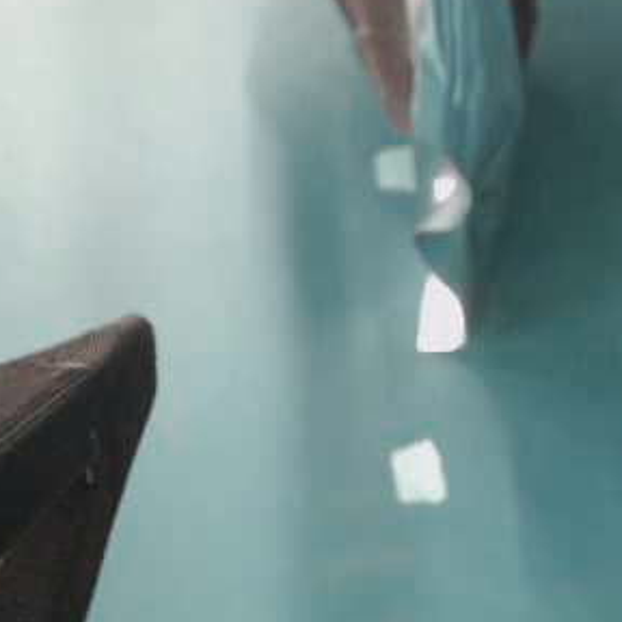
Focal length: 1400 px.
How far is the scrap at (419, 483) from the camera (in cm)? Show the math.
Actual span: about 1.0 cm
Edge pixels: (412, 443), (424, 505)
Span in the image = sqrt((424 - 412)^2 + (505 - 443)^2) = 63 px
Depth = focal length * actual span / span in the image = 1400 * 1.0 / 63 = 22.2 cm
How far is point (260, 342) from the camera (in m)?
0.24
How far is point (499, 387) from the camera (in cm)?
23.3
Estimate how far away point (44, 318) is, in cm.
23.9
